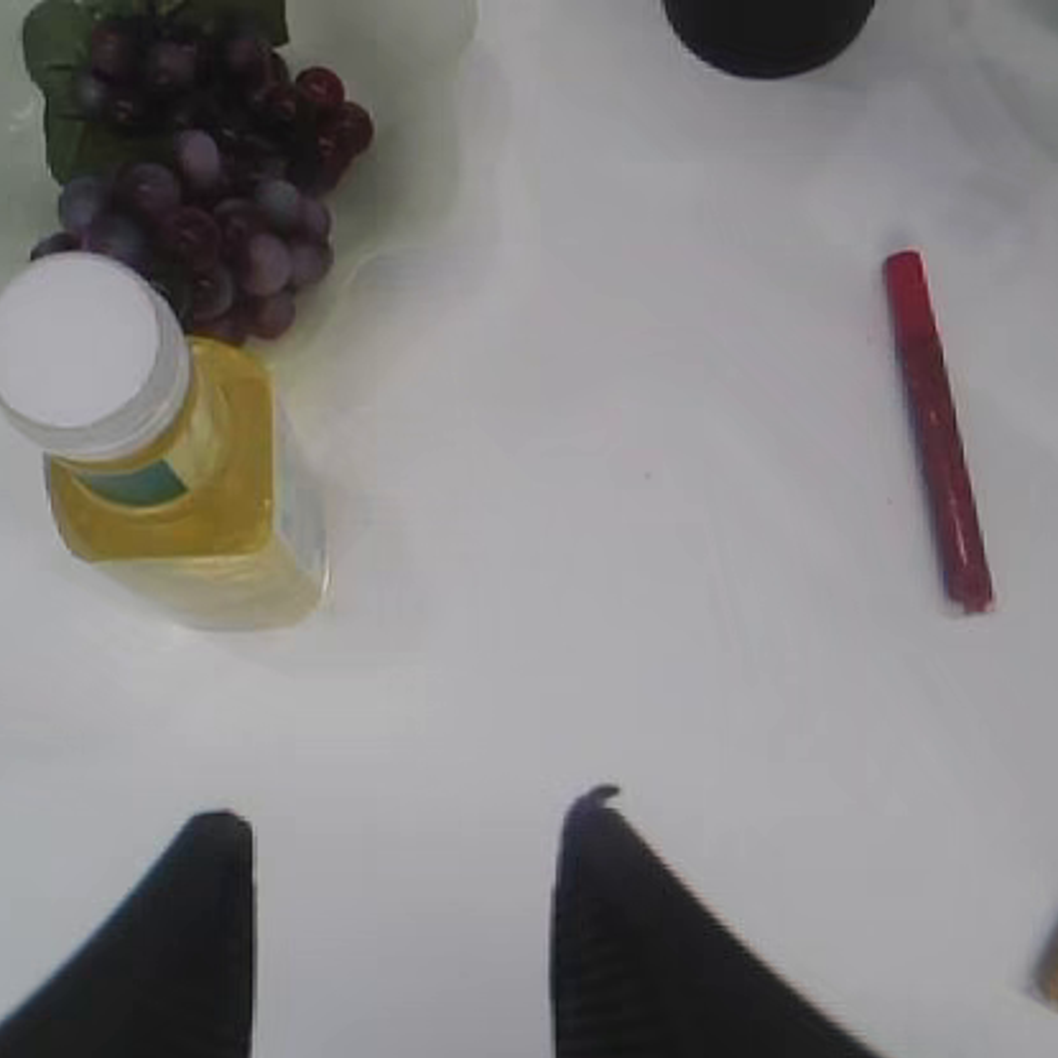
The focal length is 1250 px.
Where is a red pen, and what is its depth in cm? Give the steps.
Position in the image: (936, 429)
Edge pixels: (897, 254), (974, 613)
Size in the image = √((974 − 897)² + (613 − 254)²) = 367 px
Real size ≈ 12.8 cm
Distance from the camera = focal length × real size ÷ size in the image = 1250 × 12.8 ÷ 367 = 43.6 cm
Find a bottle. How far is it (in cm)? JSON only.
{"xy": [154, 447], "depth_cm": 27.4}
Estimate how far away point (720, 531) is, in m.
0.440
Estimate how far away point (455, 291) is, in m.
0.465
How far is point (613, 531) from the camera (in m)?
0.443
